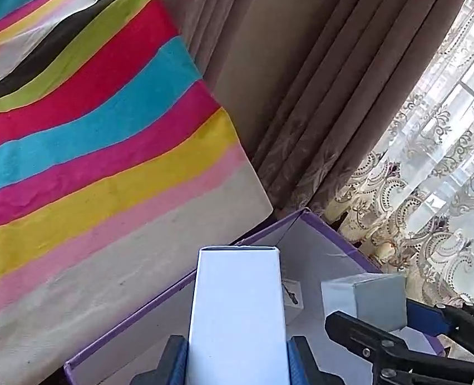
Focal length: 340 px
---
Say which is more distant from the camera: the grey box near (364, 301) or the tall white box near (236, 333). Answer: The grey box is more distant.
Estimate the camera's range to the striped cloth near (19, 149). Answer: I'd say 0.292m.
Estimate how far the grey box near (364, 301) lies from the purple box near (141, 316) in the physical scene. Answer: It comes to 0.149m.
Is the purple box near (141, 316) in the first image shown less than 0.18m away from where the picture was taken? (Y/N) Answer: N
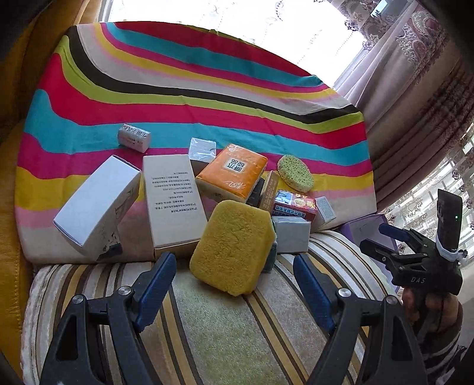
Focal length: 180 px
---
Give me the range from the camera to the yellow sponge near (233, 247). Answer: 0.124m or so.
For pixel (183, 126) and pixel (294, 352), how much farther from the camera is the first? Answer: by 0.185m
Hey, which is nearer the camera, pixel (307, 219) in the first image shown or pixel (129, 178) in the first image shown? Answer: Closer: pixel (129, 178) in the first image shown
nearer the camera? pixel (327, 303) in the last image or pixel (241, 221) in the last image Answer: Pixel (327, 303) in the last image is closer to the camera.
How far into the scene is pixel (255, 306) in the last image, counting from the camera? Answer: Estimated at 0.120m.
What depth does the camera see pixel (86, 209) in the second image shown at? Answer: That's 0.099m.
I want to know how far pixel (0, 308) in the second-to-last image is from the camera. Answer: Roughly 0.180m.
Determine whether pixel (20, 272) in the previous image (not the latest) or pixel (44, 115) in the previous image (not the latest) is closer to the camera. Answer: That's pixel (20, 272) in the previous image (not the latest).
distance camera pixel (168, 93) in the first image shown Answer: About 0.377m from the camera.
